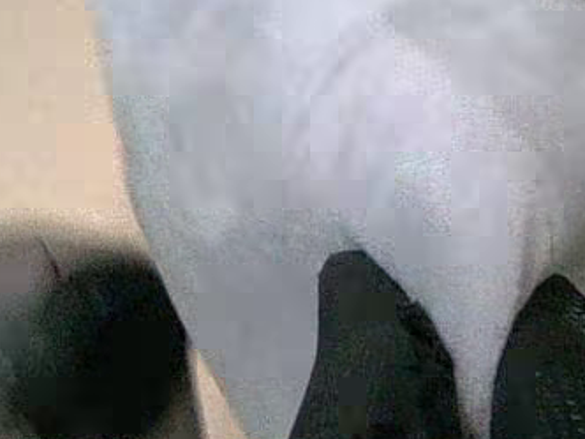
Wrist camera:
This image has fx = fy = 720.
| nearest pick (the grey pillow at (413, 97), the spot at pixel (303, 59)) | The grey pillow at (413, 97) |
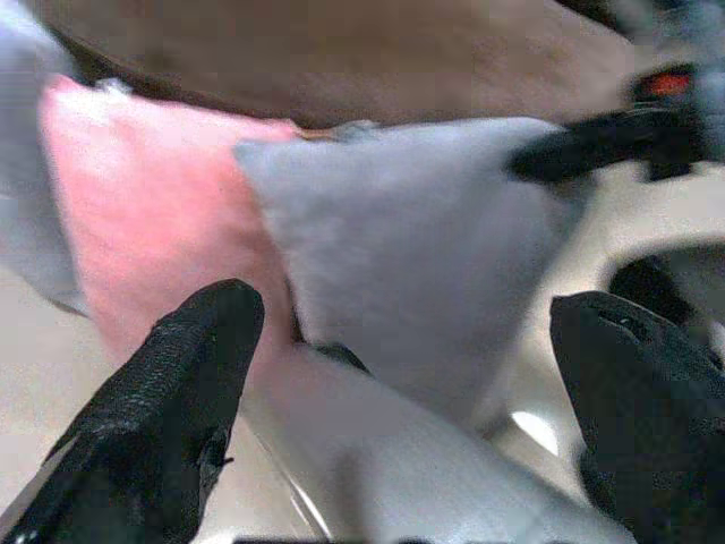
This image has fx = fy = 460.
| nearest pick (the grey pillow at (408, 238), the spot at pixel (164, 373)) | The spot at pixel (164, 373) |
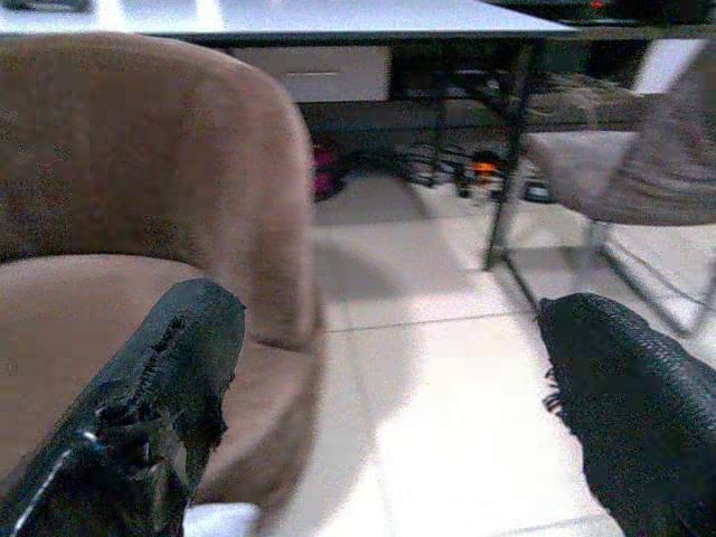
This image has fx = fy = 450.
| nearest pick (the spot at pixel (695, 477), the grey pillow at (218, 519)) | The spot at pixel (695, 477) |
